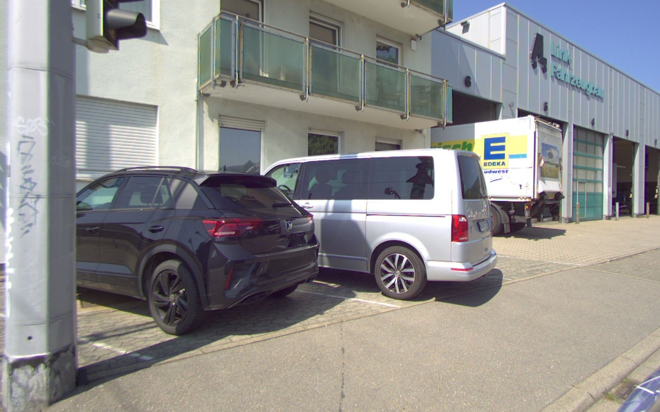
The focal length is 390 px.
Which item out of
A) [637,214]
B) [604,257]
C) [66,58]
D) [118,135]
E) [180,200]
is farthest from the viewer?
[637,214]

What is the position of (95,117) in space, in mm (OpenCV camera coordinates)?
(-4085, -1499, 6811)

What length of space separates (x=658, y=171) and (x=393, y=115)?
36059mm

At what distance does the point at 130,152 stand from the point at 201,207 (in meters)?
4.41

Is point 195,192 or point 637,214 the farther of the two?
point 637,214

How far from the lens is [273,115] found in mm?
8701

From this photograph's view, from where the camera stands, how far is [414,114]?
9.66 meters

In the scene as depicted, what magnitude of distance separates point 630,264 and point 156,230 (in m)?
9.13

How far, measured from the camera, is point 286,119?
8923 mm

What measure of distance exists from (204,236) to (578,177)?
21.2 m

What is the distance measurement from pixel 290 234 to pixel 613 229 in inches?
643

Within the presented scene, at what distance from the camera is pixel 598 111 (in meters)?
20.2

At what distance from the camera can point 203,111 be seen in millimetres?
7793

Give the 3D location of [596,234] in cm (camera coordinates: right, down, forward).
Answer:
(932, 98, 1333)

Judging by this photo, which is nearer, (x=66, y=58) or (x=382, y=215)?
(x=66, y=58)

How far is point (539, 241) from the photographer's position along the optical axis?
1116 cm

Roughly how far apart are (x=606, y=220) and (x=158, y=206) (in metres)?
22.4

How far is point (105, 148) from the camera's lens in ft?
22.7

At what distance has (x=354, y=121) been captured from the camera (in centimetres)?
1009

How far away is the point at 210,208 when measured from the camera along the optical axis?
11.9 feet

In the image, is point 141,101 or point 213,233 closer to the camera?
point 213,233

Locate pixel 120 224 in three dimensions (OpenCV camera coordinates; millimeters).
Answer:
(-2136, 180, 3987)

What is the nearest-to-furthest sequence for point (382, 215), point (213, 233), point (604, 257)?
point (213, 233)
point (382, 215)
point (604, 257)
